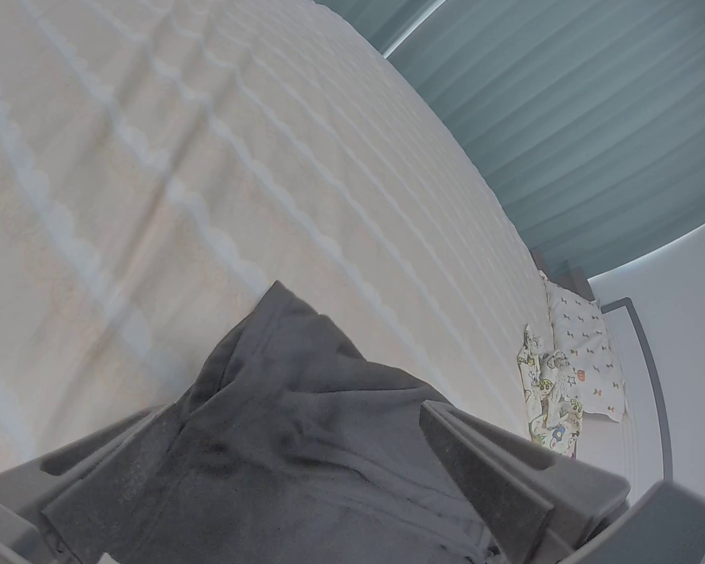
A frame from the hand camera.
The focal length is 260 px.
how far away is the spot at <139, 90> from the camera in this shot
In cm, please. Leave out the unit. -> 13.8
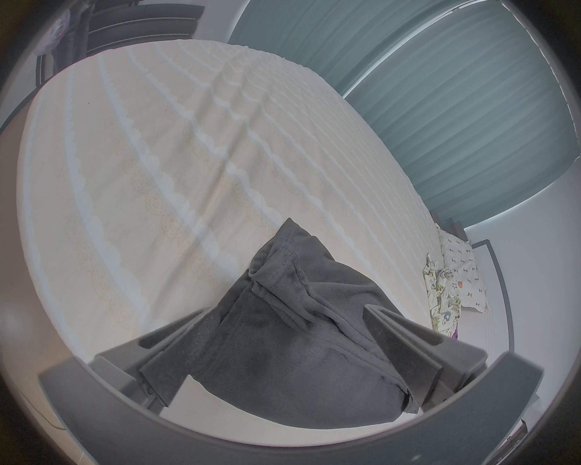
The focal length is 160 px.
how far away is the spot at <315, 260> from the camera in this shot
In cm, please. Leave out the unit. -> 17.3
